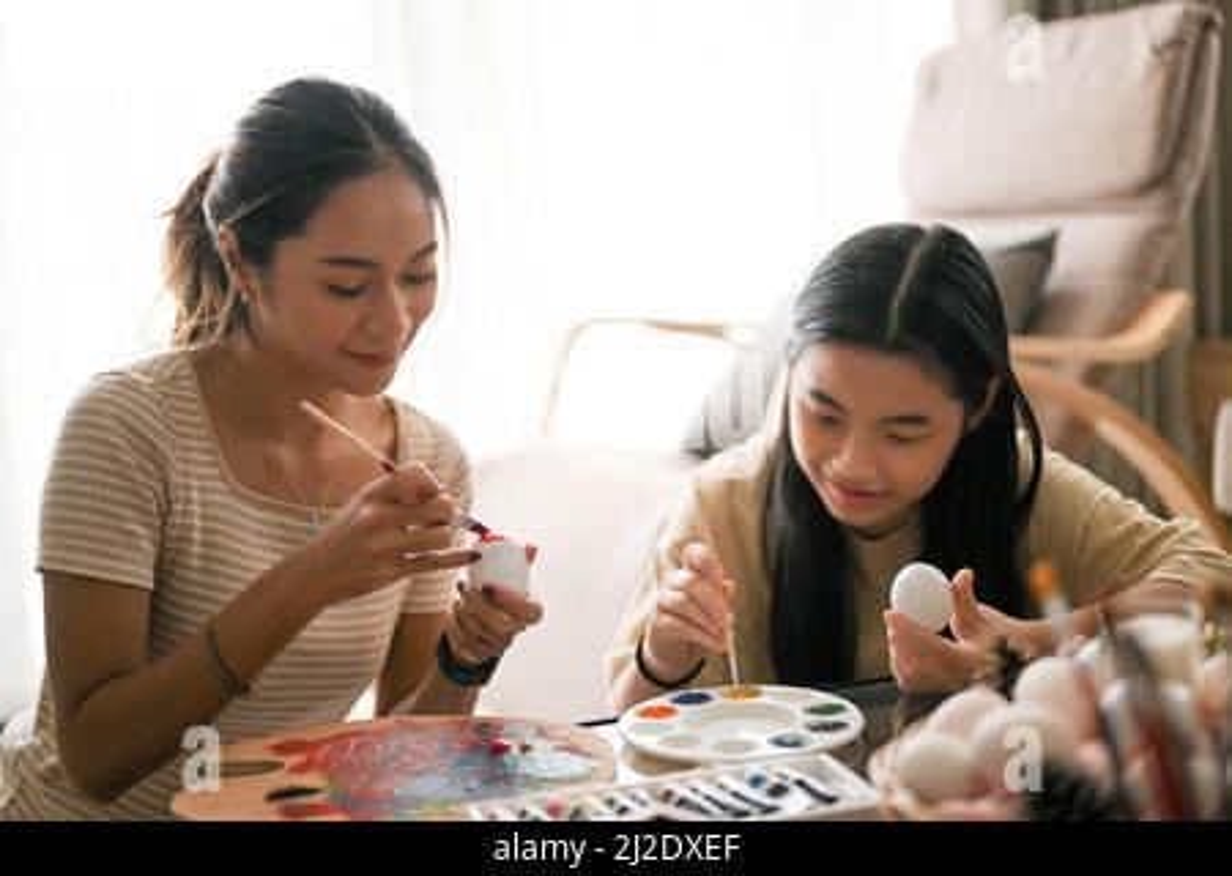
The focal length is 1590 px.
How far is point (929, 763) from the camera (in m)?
0.71
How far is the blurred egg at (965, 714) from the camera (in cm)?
74.2
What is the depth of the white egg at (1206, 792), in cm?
65.9
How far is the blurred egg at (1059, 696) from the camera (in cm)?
71.7
